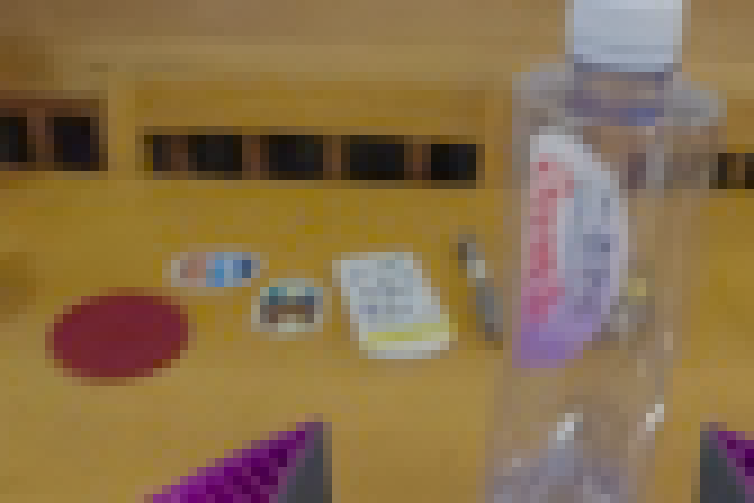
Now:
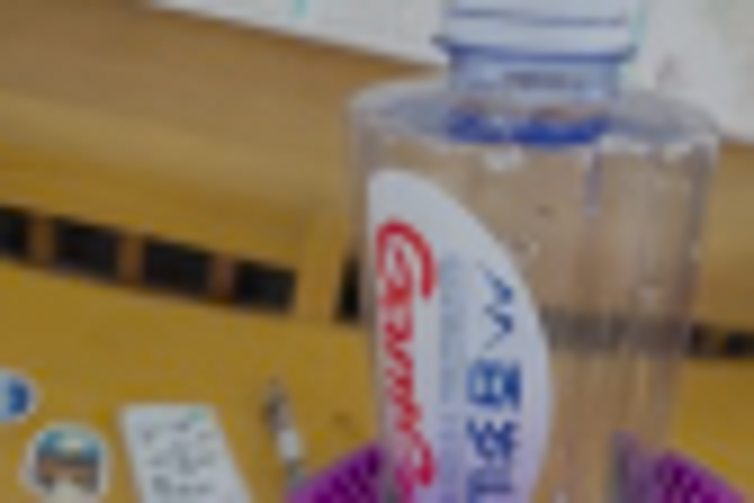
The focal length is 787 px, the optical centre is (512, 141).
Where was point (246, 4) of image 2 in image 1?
out of view
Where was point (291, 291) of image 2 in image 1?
[477, 161]
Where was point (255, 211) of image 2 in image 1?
[437, 98]
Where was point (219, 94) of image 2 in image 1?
[393, 7]
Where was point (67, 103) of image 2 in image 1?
[263, 38]
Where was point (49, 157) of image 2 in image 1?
[254, 84]
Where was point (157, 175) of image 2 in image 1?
[349, 83]
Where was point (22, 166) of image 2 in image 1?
[232, 95]
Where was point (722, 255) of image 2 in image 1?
out of view
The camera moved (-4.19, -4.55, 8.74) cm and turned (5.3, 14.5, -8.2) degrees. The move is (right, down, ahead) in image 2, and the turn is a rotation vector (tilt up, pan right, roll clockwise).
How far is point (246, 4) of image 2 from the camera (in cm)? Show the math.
Same point in image 1: out of view, so can't triangulate
Estimated depth ~ 50.1 cm
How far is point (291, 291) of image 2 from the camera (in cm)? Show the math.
Same point in image 1: (477, 161)
Lens distortion: too large to triangulate
Estimated depth ~ 56.3 cm
